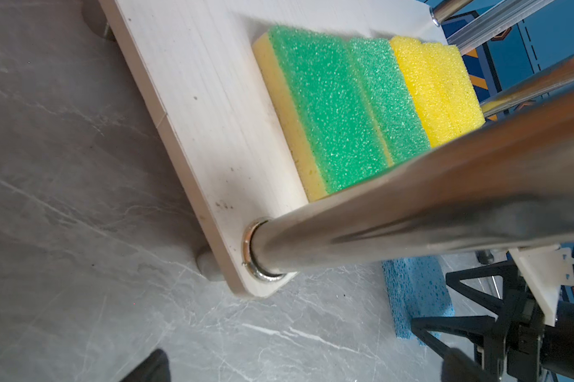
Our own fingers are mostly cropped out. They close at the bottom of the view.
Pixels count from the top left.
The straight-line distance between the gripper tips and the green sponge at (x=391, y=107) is 7.8 inches.
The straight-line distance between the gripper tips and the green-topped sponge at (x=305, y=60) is 6.0 inches.
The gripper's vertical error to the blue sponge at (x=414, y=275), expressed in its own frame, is 4.3 inches down.
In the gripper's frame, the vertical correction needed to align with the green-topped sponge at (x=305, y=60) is 3.3 inches up.
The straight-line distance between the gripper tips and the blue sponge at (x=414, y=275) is 9.4 inches.
